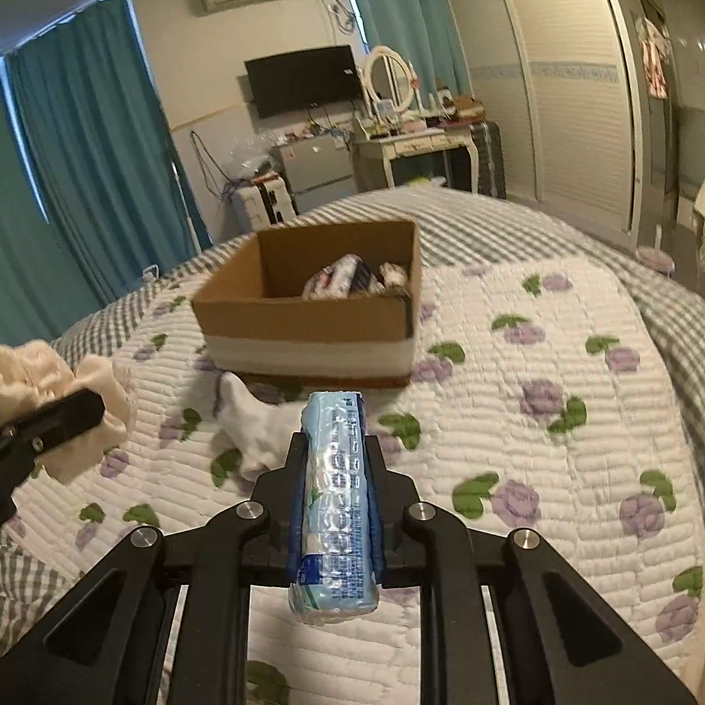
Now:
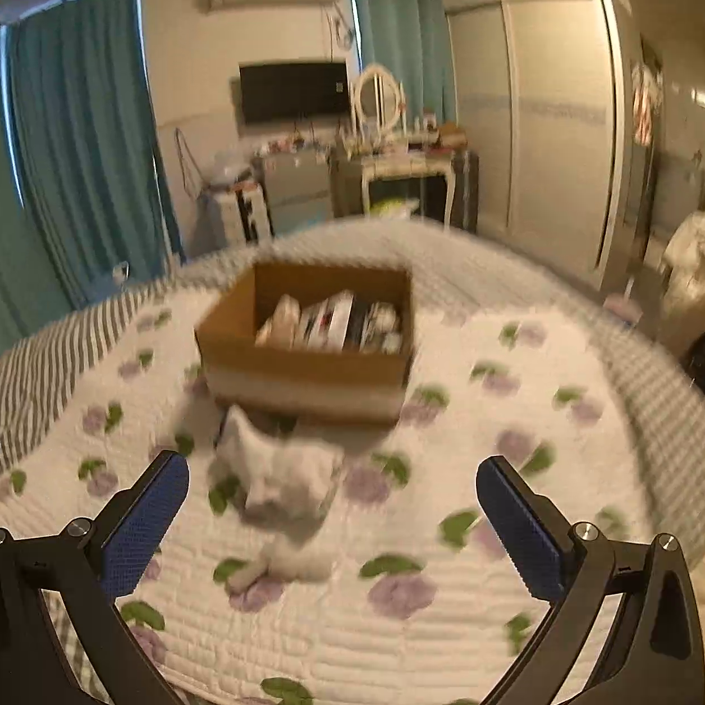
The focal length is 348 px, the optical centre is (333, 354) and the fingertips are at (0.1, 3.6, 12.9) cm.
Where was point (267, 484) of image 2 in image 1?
[261, 447]
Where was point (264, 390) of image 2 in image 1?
[265, 356]
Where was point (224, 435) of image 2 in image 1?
[222, 401]
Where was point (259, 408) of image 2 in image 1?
[263, 376]
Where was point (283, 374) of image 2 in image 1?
[282, 335]
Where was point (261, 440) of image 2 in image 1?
[256, 401]
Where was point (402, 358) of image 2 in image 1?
[398, 298]
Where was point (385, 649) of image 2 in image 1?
[378, 637]
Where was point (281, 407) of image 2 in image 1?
[284, 373]
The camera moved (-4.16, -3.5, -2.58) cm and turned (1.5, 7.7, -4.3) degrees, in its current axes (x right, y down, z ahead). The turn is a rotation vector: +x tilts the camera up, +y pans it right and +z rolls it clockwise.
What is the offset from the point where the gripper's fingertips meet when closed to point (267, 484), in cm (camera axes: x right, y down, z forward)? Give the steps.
Match in image 1: (261, 447)
Lens distortion: small
Corrected for the turn = (261, 447) rotated by (-1.5, -7.7, 4.3) degrees = (202, 453)
Parallax in x = 202 − 267 = -65 px
Pixels from centre = 202 − 333 = -131 px
Depth = (focal length × move right − pixels from centre × move ahead) ÷ parallax = (348 × (-4.16) − (-131) × (-2.58)) ÷ (-65) = (-1447.68 − 337.98) ÷ (-65) = -1785.66 ÷ (-65) = 27.5 cm
Right of the camera ≈ -5.6 cm
Down from the camera ≈ 10.9 cm
Offset = (right, down, depth) − fingertips = (-5.6, 10.9, 27.5) − (0.1, 3.6, 12.9) = (-5.7, 7.3, 14.6) cm
Between the fingers? no
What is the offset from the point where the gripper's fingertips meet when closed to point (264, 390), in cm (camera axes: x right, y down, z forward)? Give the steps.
Match in image 1: (265, 356)
Lens distortion: small
Corrected for the turn = (265, 356) rotated by (-1.5, -7.7, 4.3) degrees = (215, 358)
Parallax in x = 215 − 264 = -49 px
Pixels from centre = 215 − 333 = -118 px
Depth = (focal length × move right − pixels from centre × move ahead) ÷ parallax = (348 × (-4.16) − (-118) × (-2.58)) ÷ (-49) = (-1447.68 − 304.44) ÷ (-49) = -1752.12 ÷ (-49) = 35.8 cm
Right of the camera ≈ -7.2 cm
Down from the camera ≈ 3.8 cm
Offset = (right, down, depth) − fingertips = (-7.2, 3.8, 35.8) − (0.1, 3.6, 12.9) = (-7.3, 0.2, 22.9) cm
Between the fingers? no
